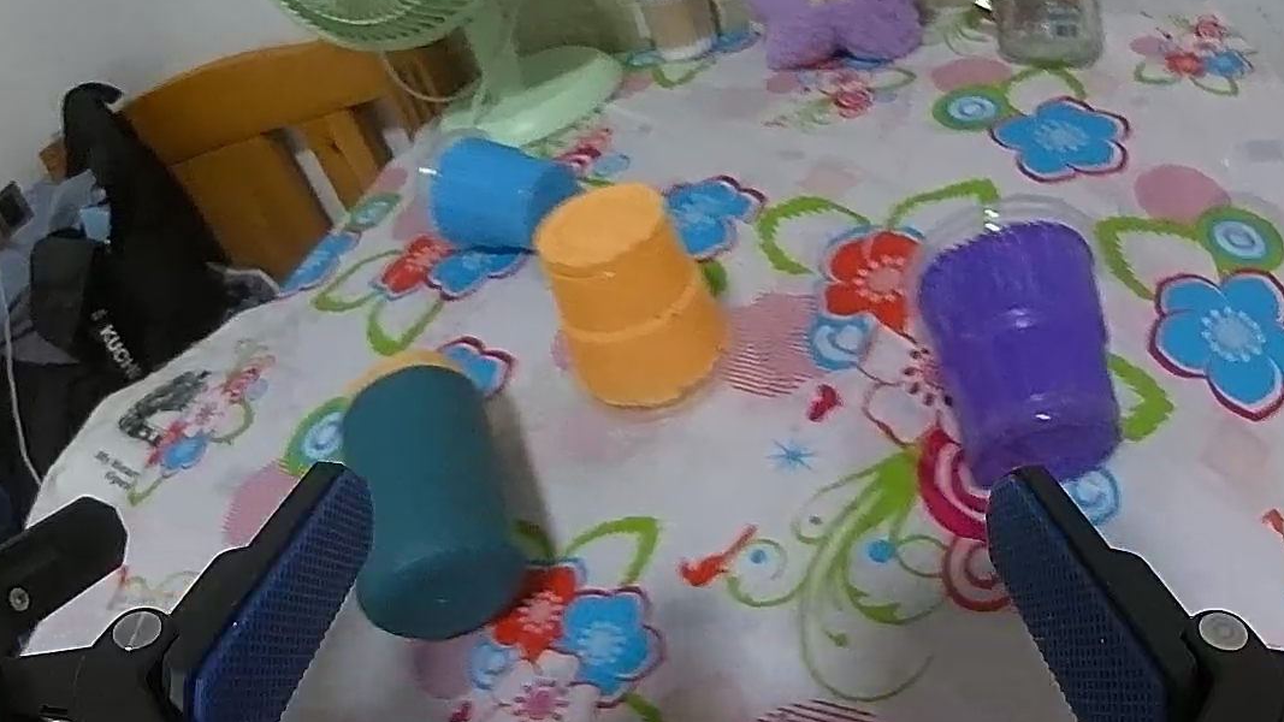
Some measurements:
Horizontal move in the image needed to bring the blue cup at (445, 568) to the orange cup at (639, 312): right.
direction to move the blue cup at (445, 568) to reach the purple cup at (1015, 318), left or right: right
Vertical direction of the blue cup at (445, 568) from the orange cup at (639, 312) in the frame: down
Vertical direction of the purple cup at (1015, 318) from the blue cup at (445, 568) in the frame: up
